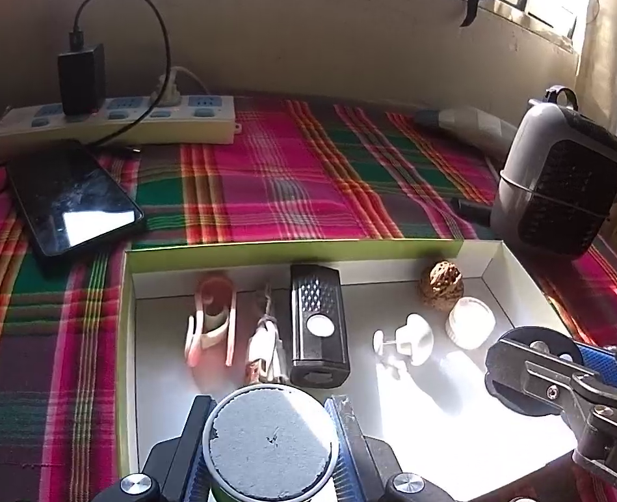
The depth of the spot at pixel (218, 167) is 328 millimeters.
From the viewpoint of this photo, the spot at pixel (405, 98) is 555 millimeters away.
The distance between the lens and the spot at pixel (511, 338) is 158 millimeters.
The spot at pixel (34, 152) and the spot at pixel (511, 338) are 391 millimeters apart.
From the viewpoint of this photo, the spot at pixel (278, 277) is 223 millimeters away.
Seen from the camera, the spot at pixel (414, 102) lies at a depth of 563 millimeters.
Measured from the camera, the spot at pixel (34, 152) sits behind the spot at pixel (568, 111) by 44 millimeters.
